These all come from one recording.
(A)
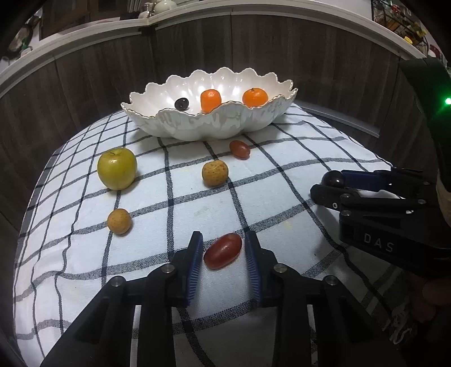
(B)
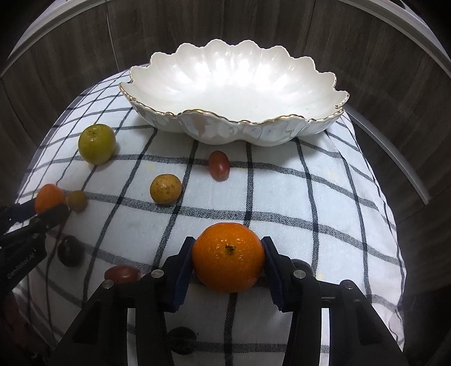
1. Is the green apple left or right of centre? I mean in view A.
left
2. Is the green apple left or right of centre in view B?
left
